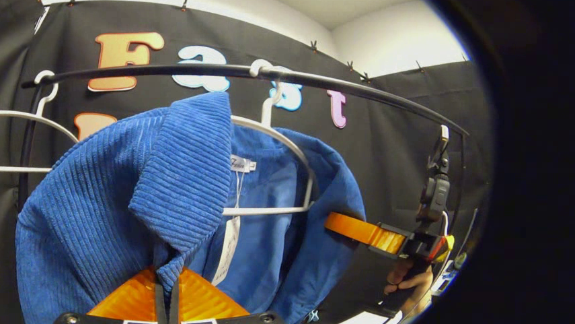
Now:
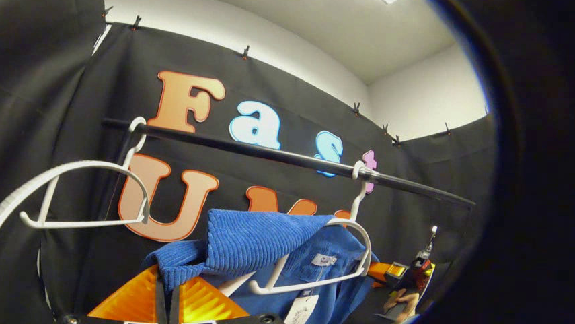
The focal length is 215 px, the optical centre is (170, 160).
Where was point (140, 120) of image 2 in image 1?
[47, 73]
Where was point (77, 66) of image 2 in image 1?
[19, 49]
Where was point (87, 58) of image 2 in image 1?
[29, 40]
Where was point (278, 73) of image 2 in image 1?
[220, 18]
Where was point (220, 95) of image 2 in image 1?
[159, 45]
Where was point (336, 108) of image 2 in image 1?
[290, 46]
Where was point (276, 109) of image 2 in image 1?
[221, 50]
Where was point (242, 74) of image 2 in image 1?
[181, 24]
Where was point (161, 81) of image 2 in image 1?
[99, 43]
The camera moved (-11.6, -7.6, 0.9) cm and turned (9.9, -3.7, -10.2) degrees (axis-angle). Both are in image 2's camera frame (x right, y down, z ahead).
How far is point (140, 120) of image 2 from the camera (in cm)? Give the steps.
In image 1: (47, 73)
Lens distortion: too large to triangulate
Depth by eye ≈ 31.4 cm
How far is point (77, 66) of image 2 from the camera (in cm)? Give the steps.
In image 1: (19, 49)
Lens distortion: too large to triangulate
Depth by eye ≈ 71.1 cm
